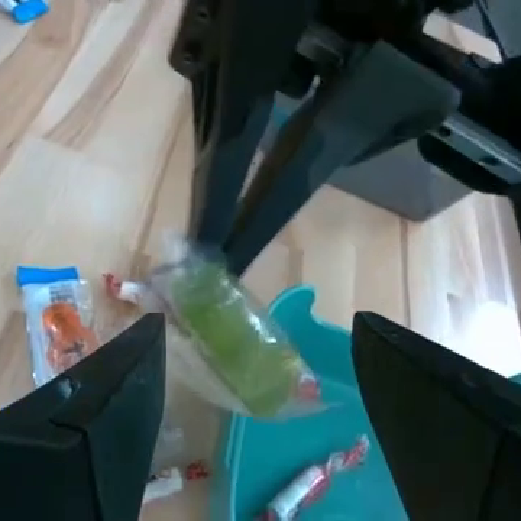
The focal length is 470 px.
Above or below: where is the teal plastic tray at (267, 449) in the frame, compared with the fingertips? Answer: below
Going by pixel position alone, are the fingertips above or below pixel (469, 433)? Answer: above
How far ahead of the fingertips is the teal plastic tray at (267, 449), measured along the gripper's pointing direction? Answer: about 0.119 m
